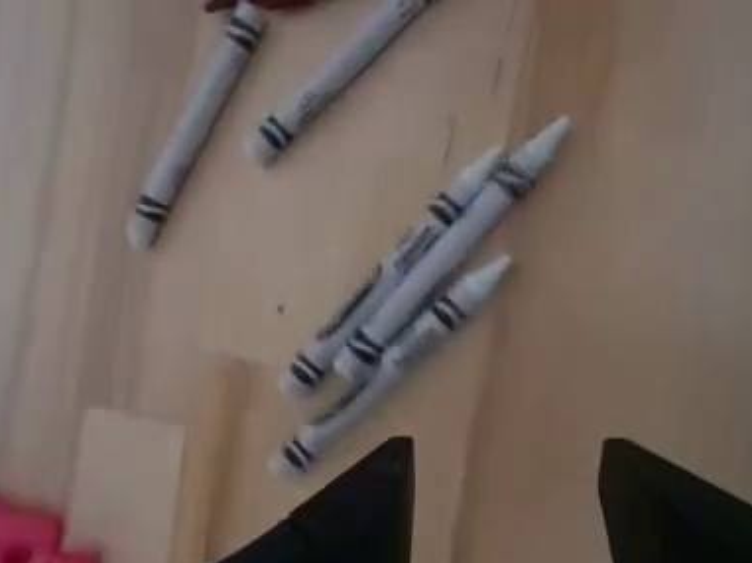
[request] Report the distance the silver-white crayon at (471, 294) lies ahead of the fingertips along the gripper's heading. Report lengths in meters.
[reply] 0.072
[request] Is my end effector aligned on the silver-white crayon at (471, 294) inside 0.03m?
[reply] Yes.
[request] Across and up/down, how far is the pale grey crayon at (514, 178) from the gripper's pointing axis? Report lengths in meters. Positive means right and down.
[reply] 0.005, -0.043
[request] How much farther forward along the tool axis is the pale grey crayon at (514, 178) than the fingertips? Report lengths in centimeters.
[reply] 7.9
